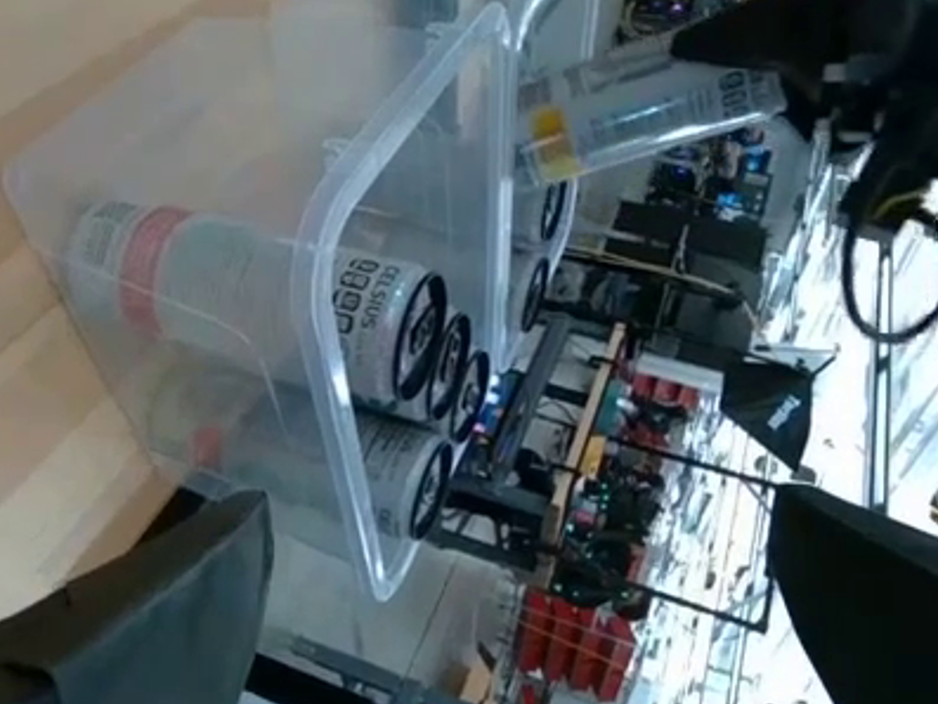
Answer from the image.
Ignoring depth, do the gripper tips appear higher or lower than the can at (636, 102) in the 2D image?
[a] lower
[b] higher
a
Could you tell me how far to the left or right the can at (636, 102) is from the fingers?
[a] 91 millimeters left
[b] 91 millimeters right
b
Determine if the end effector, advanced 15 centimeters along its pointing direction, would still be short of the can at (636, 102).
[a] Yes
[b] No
a
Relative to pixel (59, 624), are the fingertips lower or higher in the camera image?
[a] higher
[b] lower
a
